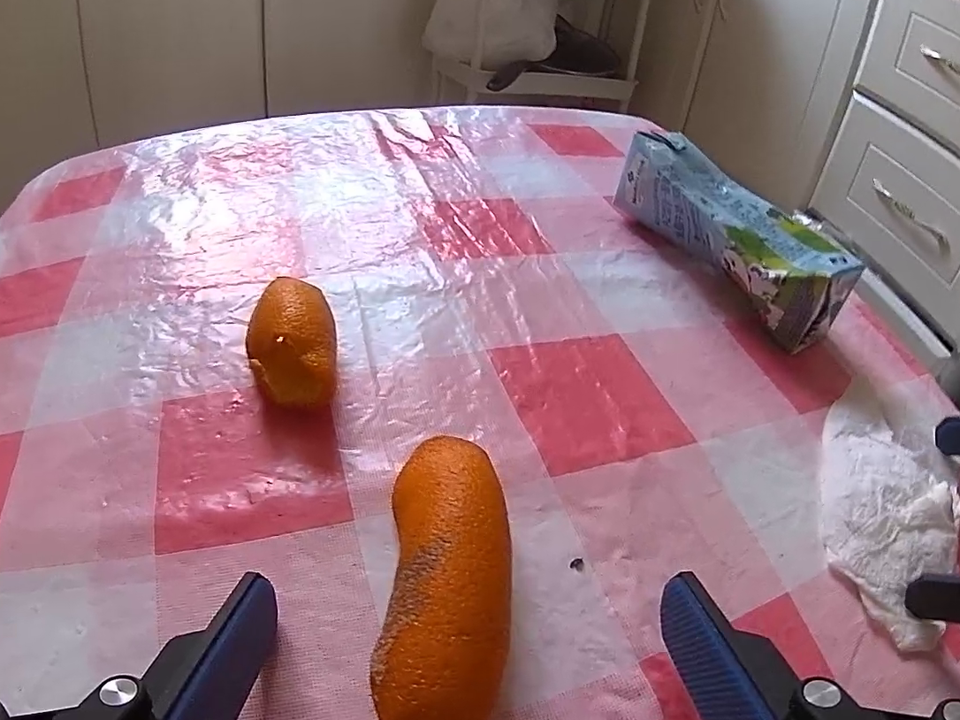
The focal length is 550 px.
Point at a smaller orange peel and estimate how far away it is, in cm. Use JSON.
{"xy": [293, 345], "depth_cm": 15.0}
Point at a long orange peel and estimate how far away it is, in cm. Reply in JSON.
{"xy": [447, 611], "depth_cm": 9.7}
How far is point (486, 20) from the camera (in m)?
0.711
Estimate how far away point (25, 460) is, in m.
0.133
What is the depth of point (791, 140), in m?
0.662
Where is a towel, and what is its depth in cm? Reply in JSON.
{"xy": [889, 514], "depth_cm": 15.5}
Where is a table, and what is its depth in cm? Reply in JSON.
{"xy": [204, 496], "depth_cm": 13.7}
